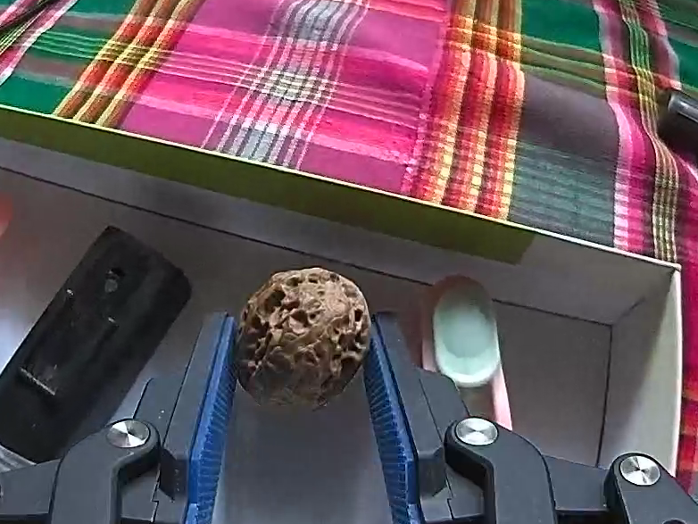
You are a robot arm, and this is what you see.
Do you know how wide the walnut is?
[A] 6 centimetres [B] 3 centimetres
B
